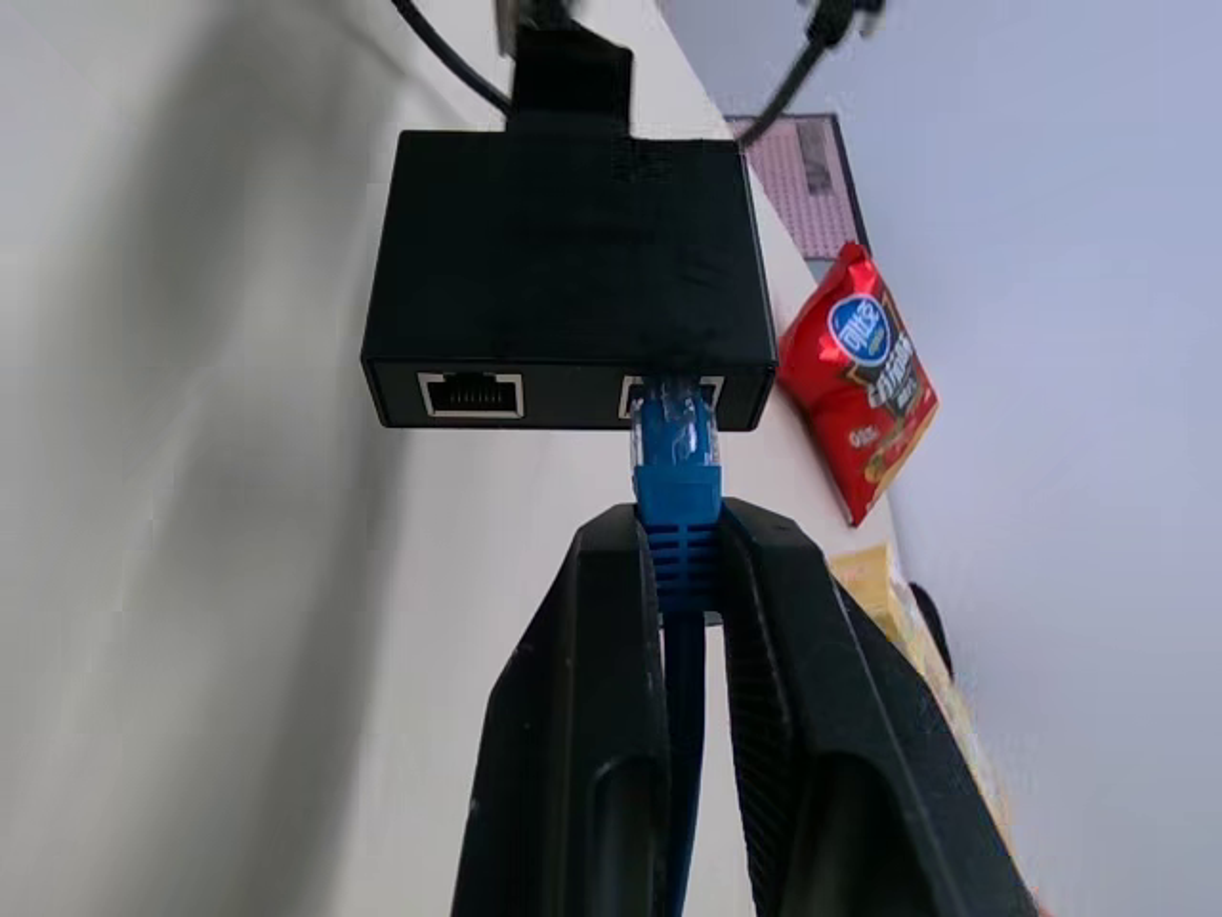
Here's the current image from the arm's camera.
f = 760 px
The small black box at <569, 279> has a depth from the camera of 12 cm.
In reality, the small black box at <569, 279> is 6 cm wide.
